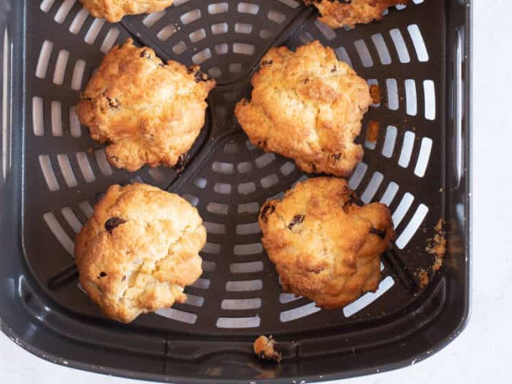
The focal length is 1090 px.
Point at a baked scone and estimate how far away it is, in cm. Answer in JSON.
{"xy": [138, 250], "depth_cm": 52.2}
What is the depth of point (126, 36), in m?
0.556
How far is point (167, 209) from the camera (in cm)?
52.7
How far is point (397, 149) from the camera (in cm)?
55.5
